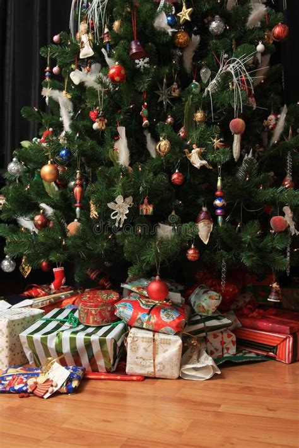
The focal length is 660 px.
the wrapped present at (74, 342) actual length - 0.3 m
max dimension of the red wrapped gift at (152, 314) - 0.2 m
